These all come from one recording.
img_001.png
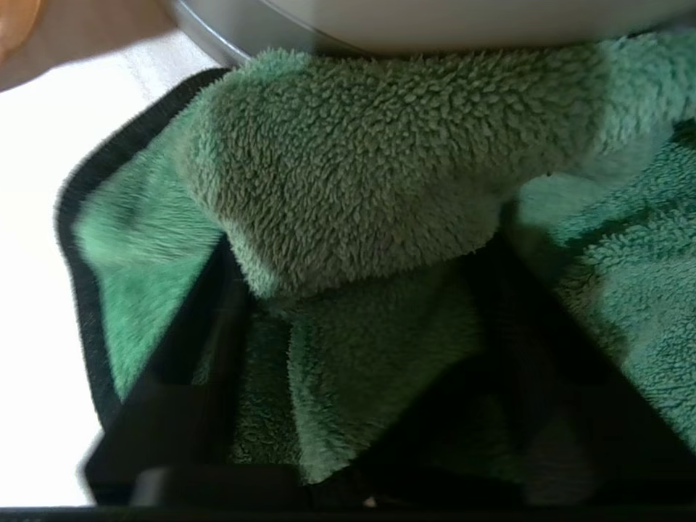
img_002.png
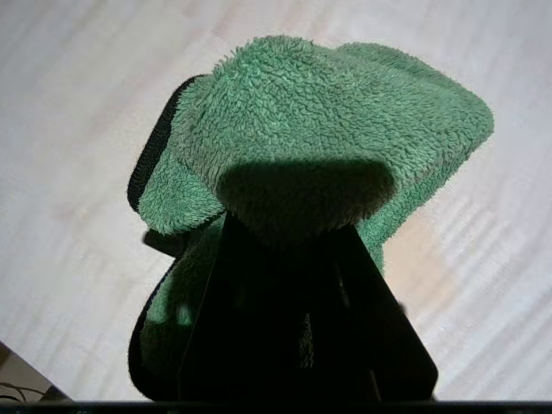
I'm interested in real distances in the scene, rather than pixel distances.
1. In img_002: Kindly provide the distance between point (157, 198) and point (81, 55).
~14.1 centimeters
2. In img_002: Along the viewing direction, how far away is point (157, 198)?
Close to 12.1 centimeters.
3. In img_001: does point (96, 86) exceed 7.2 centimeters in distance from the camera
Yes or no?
Yes.
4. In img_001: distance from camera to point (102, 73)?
It's roughly 11.3 centimeters from the lens.
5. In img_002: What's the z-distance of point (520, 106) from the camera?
It's 19.7 centimeters away.
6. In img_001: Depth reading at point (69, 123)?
Close to 11.3 centimeters.
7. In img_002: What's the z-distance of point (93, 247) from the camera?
Estimated at 19.7 centimeters.
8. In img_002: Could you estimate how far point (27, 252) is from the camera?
Looks like 19.8 centimeters.
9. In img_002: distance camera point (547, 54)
The camera is 19.9 centimeters from point (547, 54).
